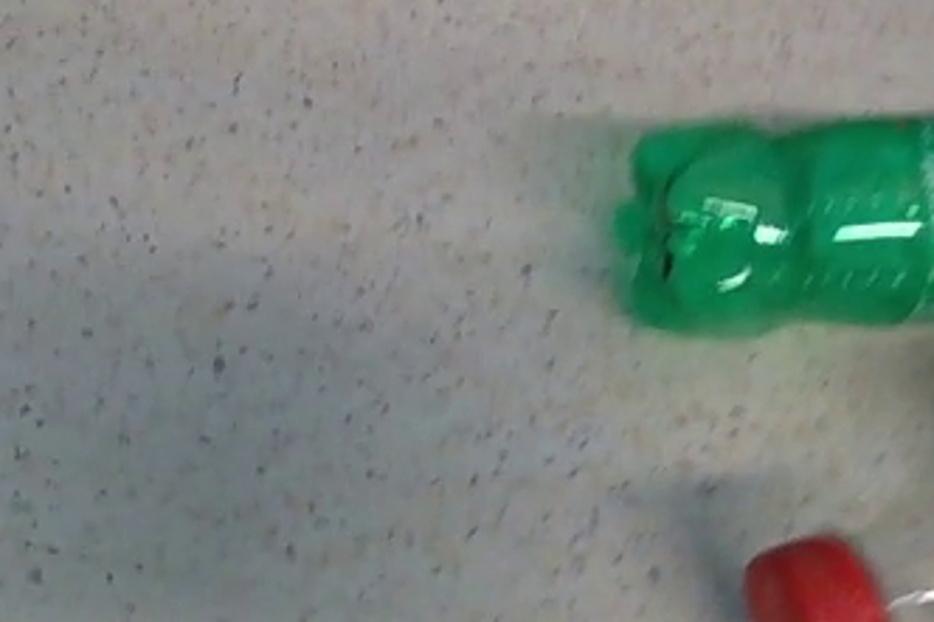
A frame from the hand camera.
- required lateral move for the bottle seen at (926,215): right
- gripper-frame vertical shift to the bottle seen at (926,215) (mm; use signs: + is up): -67
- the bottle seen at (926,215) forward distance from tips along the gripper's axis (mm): 185
